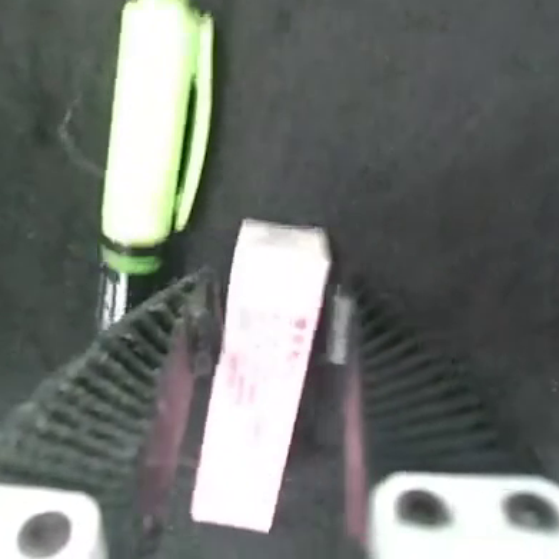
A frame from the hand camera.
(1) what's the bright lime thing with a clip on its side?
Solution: a pen or highlighter
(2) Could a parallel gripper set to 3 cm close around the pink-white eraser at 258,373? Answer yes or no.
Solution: Yes.
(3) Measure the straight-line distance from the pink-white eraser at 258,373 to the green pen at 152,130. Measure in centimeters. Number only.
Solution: 5
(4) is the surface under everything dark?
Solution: yes, it's a dark grey or blackish surface.
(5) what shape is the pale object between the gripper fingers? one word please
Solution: rectangular
